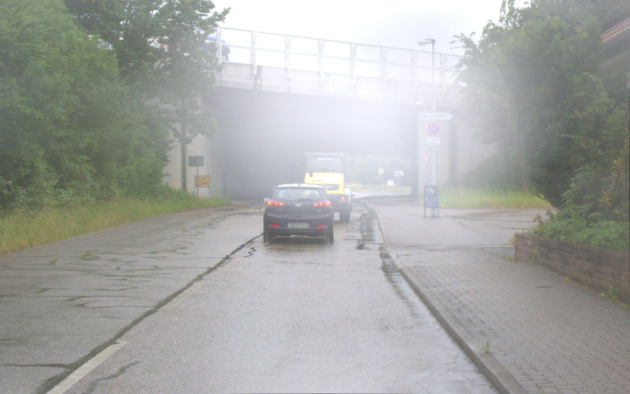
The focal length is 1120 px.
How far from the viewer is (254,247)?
24.6 metres

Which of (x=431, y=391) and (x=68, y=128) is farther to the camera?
(x=68, y=128)

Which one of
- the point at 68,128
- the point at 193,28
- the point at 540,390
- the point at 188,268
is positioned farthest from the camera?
the point at 193,28

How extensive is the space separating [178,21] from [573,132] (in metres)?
40.5

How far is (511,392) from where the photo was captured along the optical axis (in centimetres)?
799

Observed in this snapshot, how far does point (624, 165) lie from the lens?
16236 mm

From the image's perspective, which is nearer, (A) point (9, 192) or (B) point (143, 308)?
(B) point (143, 308)

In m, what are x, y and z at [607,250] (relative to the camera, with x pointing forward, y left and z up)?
(14.05, -3.68, -0.71)

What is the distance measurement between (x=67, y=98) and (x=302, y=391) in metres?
29.8

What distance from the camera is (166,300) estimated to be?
13.7 meters

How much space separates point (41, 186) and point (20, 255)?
1119cm

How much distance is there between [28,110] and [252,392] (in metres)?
22.4

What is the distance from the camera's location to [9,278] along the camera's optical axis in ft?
54.4

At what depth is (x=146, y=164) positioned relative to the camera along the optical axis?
163 feet

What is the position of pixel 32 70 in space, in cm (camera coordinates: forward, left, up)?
(3148, 785, 340)

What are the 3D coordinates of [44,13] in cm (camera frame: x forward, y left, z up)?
(3607, 861, 571)

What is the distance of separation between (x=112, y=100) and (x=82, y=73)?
8.03 ft

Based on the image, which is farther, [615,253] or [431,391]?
[615,253]

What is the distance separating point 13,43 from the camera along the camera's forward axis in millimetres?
29843

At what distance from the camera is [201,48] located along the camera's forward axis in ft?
192

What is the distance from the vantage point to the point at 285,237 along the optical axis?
87.3 ft

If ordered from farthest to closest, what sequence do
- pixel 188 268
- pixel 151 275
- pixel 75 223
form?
1. pixel 75 223
2. pixel 188 268
3. pixel 151 275

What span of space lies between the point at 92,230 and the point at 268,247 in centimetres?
793
